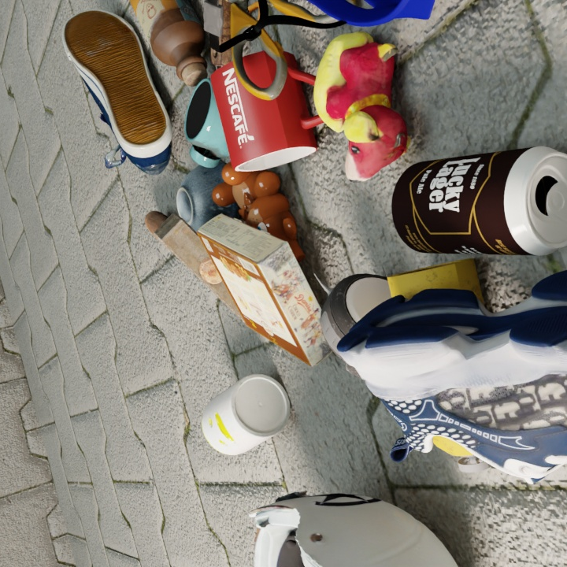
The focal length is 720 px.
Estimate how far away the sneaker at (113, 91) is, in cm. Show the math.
Edges: (91, 10), (149, 174)
Real size across the view: about 25.8 cm
Apparent size = sqrt((149 - 91)^2 + (174 - 10)^2) = 174 px
Distance from the camera = focal length * real size / apparent size = 720 * 25.8 / 174 = 106.8 cm
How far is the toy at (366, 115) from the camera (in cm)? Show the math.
Edges: (347, 33), (368, 179)
Real size across the view: about 12.6 cm
Apparent size = sqrt((368 - 347)^2 + (179 - 33)^2) = 148 px
Distance from the camera = focal length * real size / apparent size = 720 * 12.6 / 148 = 61.3 cm
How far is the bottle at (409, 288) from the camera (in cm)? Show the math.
Edges: (428, 266), (479, 472)
Real size across the view: about 17.0 cm
Apparent size = sqrt((479 - 428)^2 + (472 - 266)^2) = 212 px
Distance from the camera = focal length * real size / apparent size = 720 * 17.0 / 212 = 57.7 cm
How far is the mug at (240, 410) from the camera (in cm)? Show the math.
Edges: (205, 438), (285, 390)
Real size across the view: about 11.9 cm
Apparent size = sqrt((285 - 205)^2 + (438 - 390)^2) = 93 px
Distance from the camera = focal length * real size / apparent size = 720 * 11.9 / 93 = 92.1 cm
